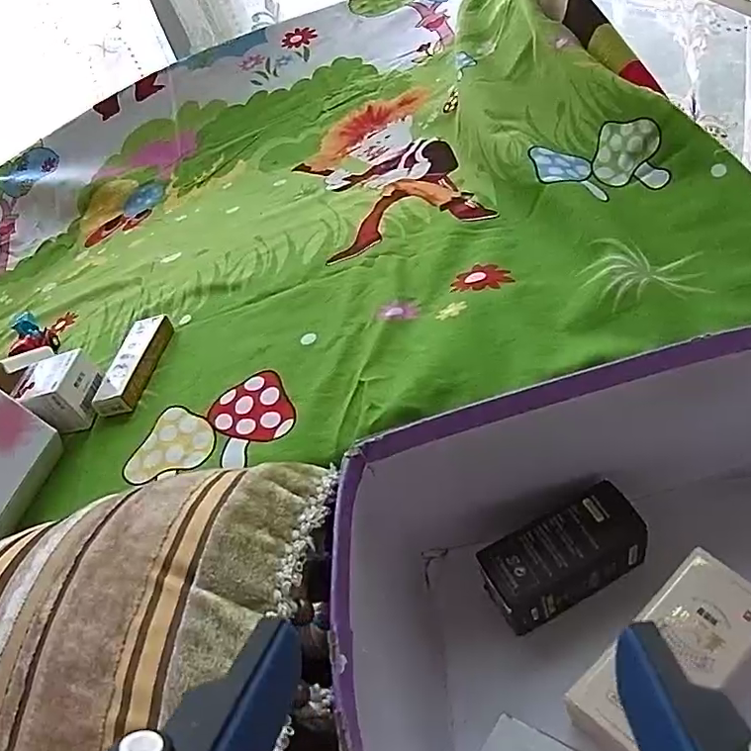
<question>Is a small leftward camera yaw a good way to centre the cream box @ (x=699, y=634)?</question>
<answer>No.</answer>
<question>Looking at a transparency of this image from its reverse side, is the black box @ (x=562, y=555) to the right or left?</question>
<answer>Left.</answer>
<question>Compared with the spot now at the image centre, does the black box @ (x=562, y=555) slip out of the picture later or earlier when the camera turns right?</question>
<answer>Later.</answer>
